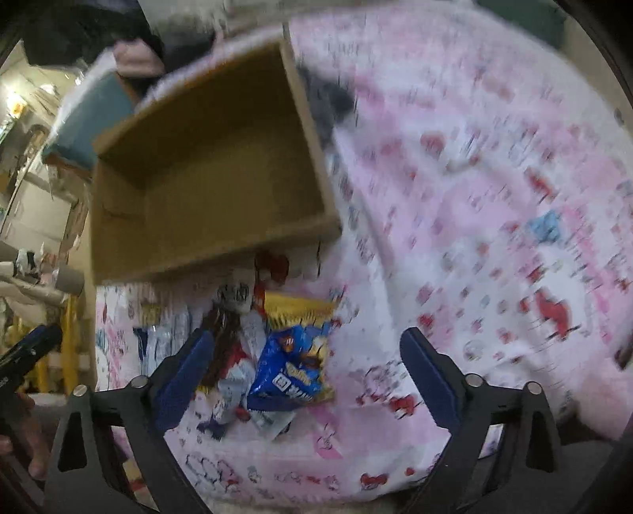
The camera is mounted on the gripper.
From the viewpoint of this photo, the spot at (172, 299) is 28.1 cm away.
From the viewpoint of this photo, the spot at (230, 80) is 19.0 cm away.
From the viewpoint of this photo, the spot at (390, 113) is 25.6 cm away.
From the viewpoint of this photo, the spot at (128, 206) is 27.8 cm away.
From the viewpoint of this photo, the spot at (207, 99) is 20.9 cm away.
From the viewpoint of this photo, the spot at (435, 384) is 7.1 cm away.
